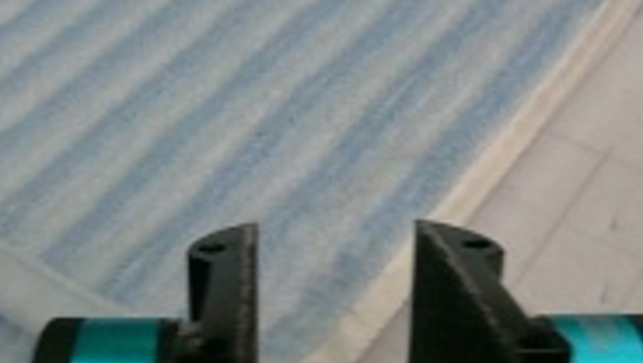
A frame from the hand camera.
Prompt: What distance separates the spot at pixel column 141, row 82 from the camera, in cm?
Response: 21

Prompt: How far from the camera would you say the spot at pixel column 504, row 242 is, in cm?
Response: 17

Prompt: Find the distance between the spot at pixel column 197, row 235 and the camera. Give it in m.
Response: 0.17

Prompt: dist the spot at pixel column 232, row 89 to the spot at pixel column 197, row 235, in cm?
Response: 5

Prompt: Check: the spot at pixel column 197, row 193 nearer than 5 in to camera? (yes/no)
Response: No

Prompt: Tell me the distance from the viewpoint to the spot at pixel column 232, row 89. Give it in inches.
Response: 8

